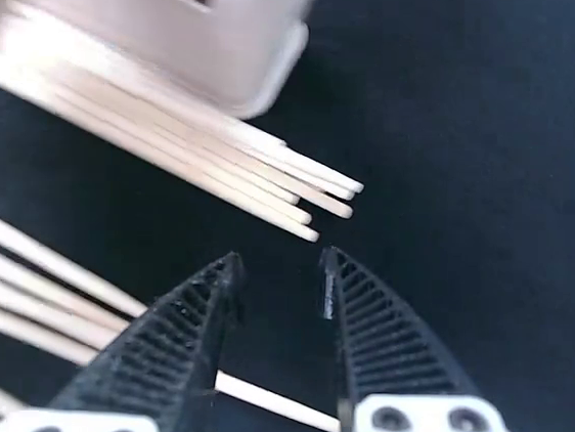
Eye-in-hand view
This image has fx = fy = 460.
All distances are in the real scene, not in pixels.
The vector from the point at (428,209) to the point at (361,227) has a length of 3.4 cm.
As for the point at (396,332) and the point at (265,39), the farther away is the point at (265,39).
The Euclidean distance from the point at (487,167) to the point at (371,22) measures 9.4 cm.
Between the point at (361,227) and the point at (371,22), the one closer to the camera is the point at (361,227).
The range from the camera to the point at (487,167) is 22.5 cm.
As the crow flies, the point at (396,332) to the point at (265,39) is 11.5 cm.
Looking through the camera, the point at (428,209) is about 21.1 cm away.
